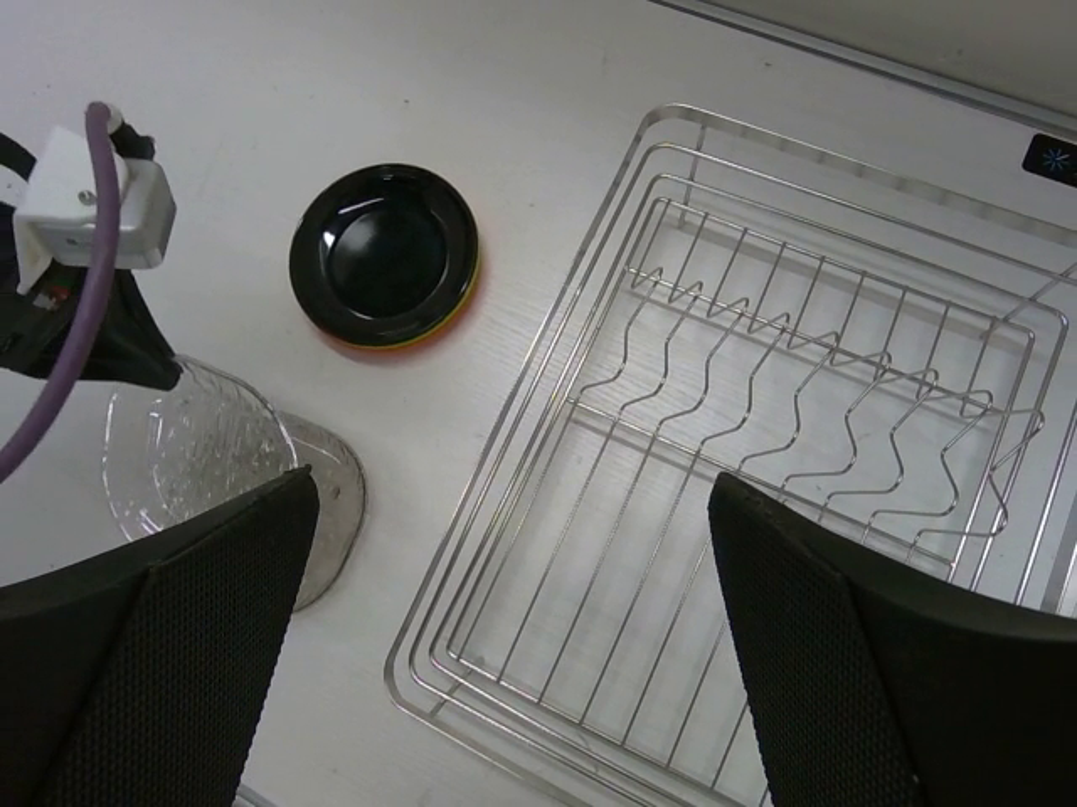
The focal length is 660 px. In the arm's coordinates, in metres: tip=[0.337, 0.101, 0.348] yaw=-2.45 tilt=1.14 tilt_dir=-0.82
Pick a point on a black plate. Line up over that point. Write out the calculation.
Black plate: pixel (382, 264)
Going straight down, the gripper lands at: (585, 550)
Gap right in the picture: about -0.156 m
Gap up in the picture: about 0.220 m
Picture right, in the arm's axes = (cos(yaw), sin(yaw)) = (cos(-2.45), sin(-2.45)) = (-0.770, -0.638)
Picture up, in the arm's axes = (-sin(yaw), cos(yaw)) = (0.638, -0.770)
Move = gap right * picture right + gap up * picture up = -0.156 * (-0.770, -0.638) + 0.220 * (0.638, -0.770) = (0.260, -0.070) m
Target = tip + move = (0.337, 0.101) + (0.260, -0.070) = (0.597, 0.031) m
Length of the move = sqrt(0.260^2 + (-0.070)^2) = 0.269 m
Lined up before the move (within 0.02 m)? 0.269 >= 0.02, so no
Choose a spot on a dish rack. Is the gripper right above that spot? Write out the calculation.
Dish rack: pixel (813, 323)
Going straight down, the gripper lands at: (585, 550)
Gap right in the picture: about 0.171 m
Gap up in the picture: about 0.165 m
Picture right, in the arm's axes = (cos(yaw), sin(yaw)) = (cos(-2.45), sin(-2.45)) = (-0.770, -0.638)
Picture up, in the arm's axes = (-sin(yaw), cos(yaw)) = (0.638, -0.770)
Move = gap right * picture right + gap up * picture up = 0.171 * (-0.770, -0.638) + 0.165 * (0.638, -0.770) = (-0.026, -0.236) m
Target = tip + move = (0.337, 0.101) + (-0.026, -0.236) = (0.311, -0.135) m
Length of the move = sqrt((-0.026)^2 + (-0.236)^2) = 0.237 m
Lined up (within 0.02 m)? 0.237 >= 0.02, so no
